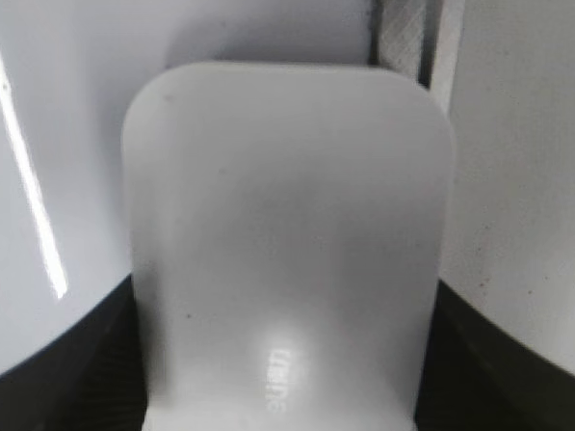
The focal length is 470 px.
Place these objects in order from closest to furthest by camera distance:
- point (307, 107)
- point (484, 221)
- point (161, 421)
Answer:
point (307, 107), point (161, 421), point (484, 221)

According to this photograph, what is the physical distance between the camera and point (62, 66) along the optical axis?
0.342 ft

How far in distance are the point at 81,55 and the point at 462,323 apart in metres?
0.10

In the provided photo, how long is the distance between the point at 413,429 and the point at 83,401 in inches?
2.65

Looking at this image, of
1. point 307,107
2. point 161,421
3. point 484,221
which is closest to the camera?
point 307,107

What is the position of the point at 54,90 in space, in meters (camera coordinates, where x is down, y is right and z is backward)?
(-0.029, -0.053, -0.107)

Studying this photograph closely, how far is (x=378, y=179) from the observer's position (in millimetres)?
87

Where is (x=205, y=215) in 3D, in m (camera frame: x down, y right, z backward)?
(0.000, -0.016, -0.091)

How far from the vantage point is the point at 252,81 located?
0.270ft

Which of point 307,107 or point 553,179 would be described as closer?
point 307,107

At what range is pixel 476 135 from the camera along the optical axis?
0.12 meters

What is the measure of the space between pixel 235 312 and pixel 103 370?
27mm

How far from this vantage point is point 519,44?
0.11 metres

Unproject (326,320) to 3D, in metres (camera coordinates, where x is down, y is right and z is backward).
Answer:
(0.021, 0.008, -0.097)

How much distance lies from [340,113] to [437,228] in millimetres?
29

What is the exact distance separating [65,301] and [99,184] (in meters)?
0.04

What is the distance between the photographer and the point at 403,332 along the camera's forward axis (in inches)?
3.82

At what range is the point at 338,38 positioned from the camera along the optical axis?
4.19 inches

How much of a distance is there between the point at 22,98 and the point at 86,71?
0.02 m

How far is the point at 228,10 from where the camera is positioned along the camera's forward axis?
104mm

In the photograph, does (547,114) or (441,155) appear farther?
(547,114)

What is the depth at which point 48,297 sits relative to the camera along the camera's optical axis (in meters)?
0.13
